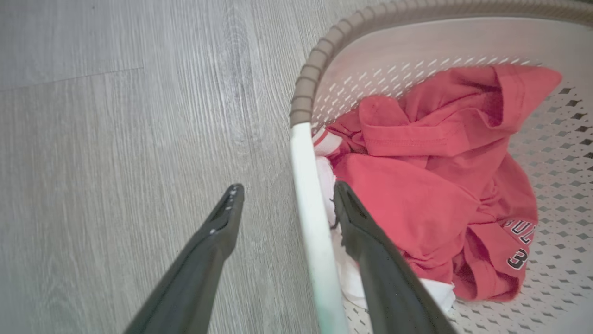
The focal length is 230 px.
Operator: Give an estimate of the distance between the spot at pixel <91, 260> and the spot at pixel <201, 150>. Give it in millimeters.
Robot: My estimate is 152 millimeters.
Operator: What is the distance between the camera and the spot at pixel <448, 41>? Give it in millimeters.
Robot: Estimated at 161 millimeters.
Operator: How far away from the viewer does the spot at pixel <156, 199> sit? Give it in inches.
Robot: Roughly 9 inches from the viewpoint.
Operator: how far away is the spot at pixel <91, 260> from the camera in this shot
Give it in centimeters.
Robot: Roughly 22 centimeters.
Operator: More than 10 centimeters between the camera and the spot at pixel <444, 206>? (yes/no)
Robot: yes
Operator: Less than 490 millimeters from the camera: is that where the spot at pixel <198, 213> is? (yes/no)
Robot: yes
